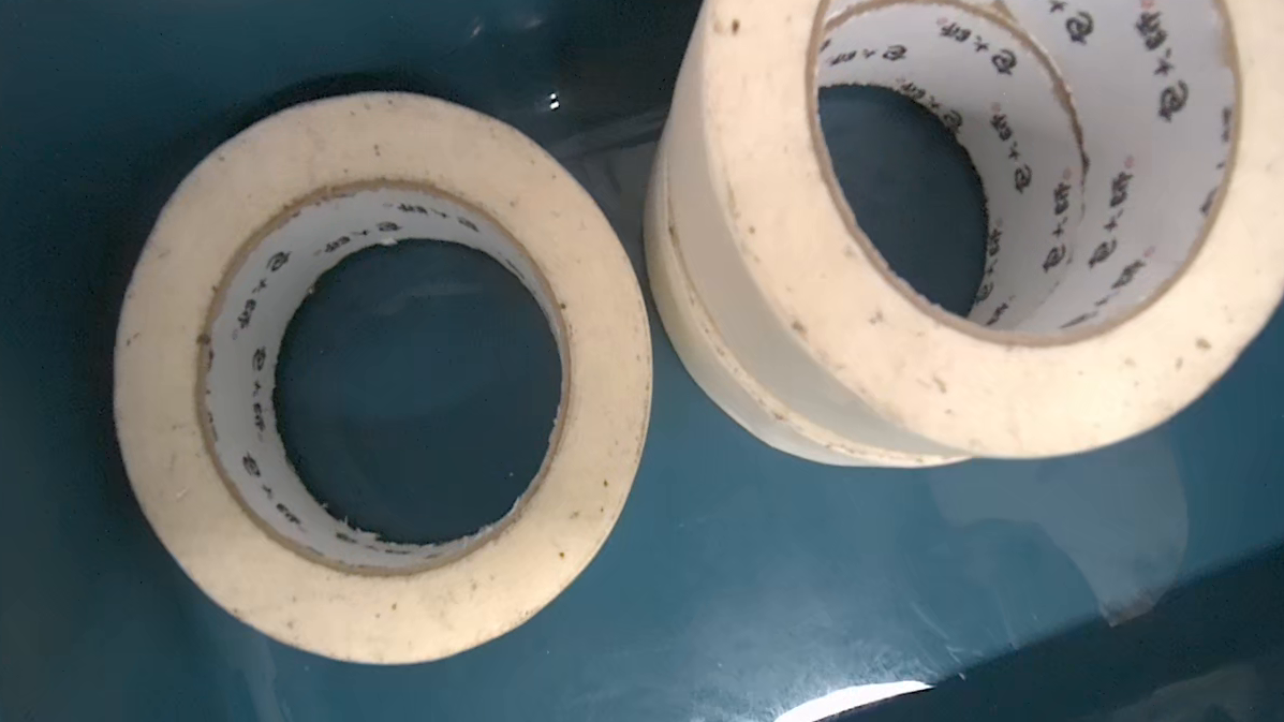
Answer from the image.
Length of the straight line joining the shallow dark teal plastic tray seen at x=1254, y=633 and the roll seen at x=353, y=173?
Best guess: 269 millimeters.

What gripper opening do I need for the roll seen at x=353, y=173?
Approximately 115 millimeters.

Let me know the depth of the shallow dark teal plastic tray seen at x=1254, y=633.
The shallow dark teal plastic tray seen at x=1254, y=633 sits about 208 millimeters away.

